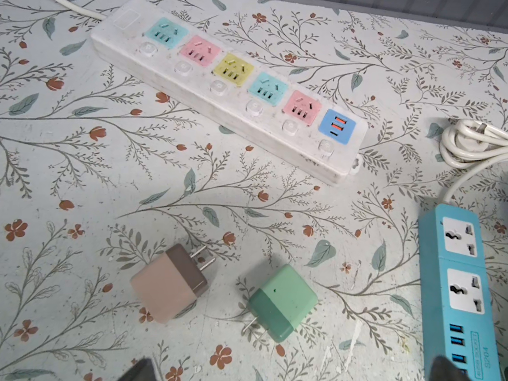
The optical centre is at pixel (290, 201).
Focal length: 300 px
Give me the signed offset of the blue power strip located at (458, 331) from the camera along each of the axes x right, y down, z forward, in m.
(0.142, 0.101, 0.254)

